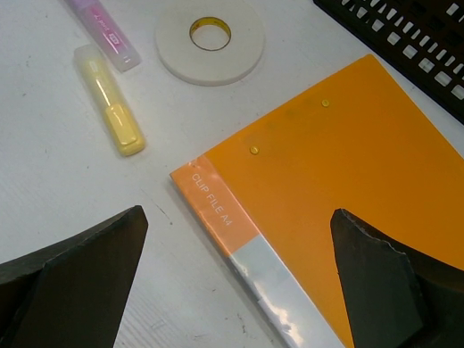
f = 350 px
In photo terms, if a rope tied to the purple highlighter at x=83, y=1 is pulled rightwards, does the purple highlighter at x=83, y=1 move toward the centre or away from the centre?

Toward the centre

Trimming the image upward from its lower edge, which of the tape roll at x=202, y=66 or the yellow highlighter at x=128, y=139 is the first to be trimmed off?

The yellow highlighter

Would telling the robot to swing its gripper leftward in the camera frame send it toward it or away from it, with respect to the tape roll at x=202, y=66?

Toward it

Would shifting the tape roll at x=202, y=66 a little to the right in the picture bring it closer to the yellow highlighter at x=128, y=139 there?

No

